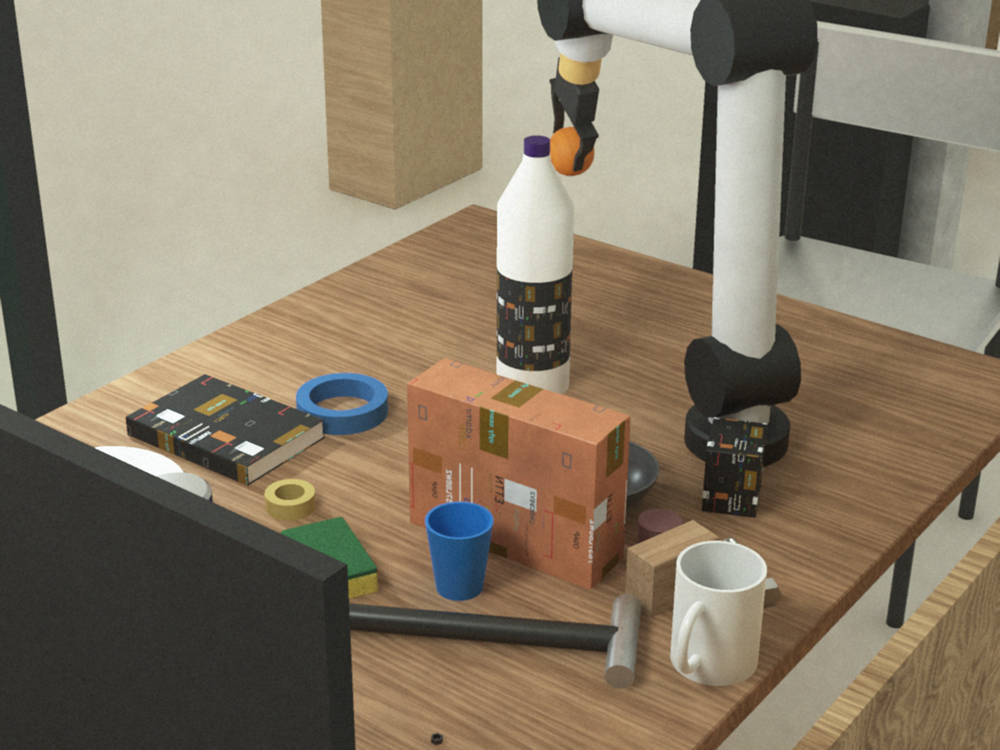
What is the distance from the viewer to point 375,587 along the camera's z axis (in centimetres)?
162.7

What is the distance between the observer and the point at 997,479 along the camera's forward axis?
3.124 meters

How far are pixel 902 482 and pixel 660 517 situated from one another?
314 mm

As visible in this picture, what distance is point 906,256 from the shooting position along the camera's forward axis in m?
3.645

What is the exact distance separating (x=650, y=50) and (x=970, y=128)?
9.416 ft

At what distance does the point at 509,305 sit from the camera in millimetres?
1928

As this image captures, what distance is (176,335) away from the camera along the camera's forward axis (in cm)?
363.1

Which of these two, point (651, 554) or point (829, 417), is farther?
point (829, 417)

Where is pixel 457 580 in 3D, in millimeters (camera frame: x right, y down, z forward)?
(-41, 198, 1604)

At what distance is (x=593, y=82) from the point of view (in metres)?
2.044

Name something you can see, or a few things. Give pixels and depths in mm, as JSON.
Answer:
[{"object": "bottle", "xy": [535, 272], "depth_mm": 1896}, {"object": "mug", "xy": [716, 617], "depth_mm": 1472}]

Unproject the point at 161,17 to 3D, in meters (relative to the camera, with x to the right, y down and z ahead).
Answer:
(-1.182, -1.249, 5.799)

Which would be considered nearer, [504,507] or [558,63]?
[504,507]

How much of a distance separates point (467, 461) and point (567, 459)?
0.122 meters

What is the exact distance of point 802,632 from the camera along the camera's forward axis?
1.578m

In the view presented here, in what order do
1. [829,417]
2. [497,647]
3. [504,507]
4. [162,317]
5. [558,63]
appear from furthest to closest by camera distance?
[162,317]
[558,63]
[829,417]
[504,507]
[497,647]

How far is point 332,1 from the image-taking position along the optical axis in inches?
162.24

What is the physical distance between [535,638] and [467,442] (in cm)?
21.7
